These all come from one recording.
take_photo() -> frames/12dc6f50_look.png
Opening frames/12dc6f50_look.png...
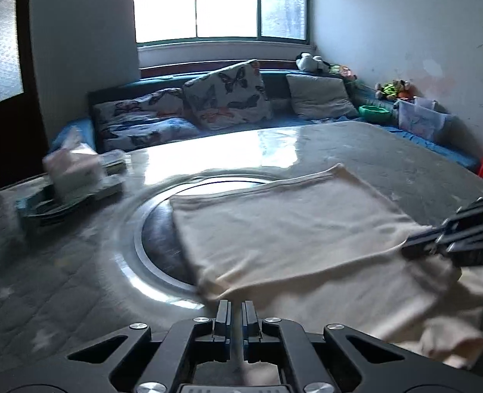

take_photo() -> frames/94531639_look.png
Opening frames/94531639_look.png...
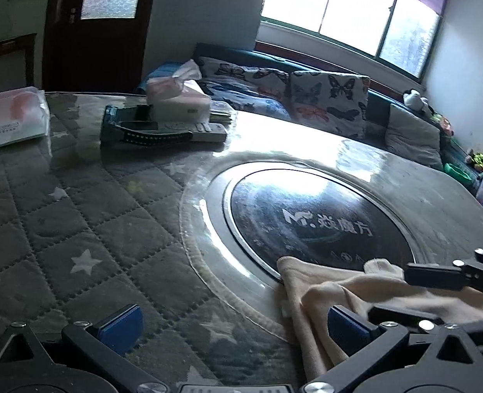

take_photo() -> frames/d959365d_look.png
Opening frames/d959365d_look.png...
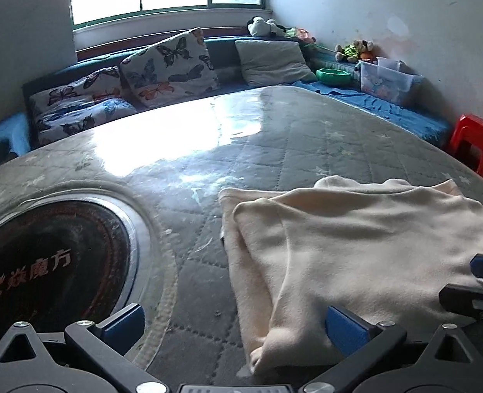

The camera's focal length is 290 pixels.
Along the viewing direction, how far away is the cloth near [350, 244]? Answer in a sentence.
The depth of the cloth near [350, 244] is 200 millimetres.

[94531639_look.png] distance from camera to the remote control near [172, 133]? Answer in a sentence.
The estimated depth of the remote control near [172, 133] from the camera is 363 millimetres.

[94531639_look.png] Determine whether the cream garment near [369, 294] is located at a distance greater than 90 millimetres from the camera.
yep

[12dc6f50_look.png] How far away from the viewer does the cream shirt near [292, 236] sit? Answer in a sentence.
The distance from the camera to the cream shirt near [292, 236] comes out to 318 millimetres.

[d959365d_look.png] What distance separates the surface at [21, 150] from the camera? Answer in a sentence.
The estimated depth of the surface at [21, 150] from the camera is 1098 millimetres.

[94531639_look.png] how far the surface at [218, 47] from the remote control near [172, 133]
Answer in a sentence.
Taking depth into account, the surface at [218, 47] and the remote control near [172, 133] are 1768 millimetres apart.

